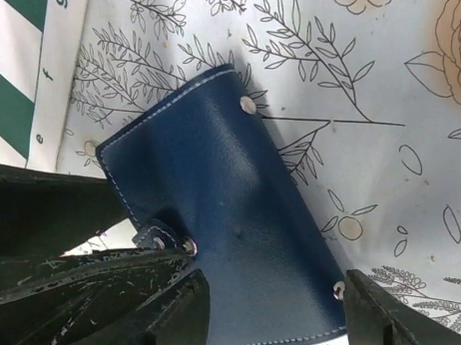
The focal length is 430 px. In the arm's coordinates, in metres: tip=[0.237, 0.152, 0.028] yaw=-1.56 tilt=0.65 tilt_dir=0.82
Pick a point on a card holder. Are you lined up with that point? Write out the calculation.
Card holder: pixel (205, 188)
Going straight down, the gripper lands at: (289, 264)
Offset right in the image ≈ -0.034 m
Offset up in the image ≈ 0.024 m
Image right, in the arm's axes = (cos(yaw), sin(yaw)) = (cos(-1.56), sin(-1.56)) = (0.011, -1.000)
Image up, in the arm's axes = (-sin(yaw), cos(yaw)) = (1.000, 0.011)
Move = offset right × image right + offset up × image up = -0.034 × (0.011, -1.000) + 0.024 × (1.000, 0.011) = (0.024, 0.034) m
New position = tip + move = (0.237, 0.152) + (0.024, 0.034) = (0.261, 0.186) m
Length of the move = √(0.024² + 0.034²) = 0.042 m
Lined up (within 0.02 m)? 0.042 ≥ 0.02, so no
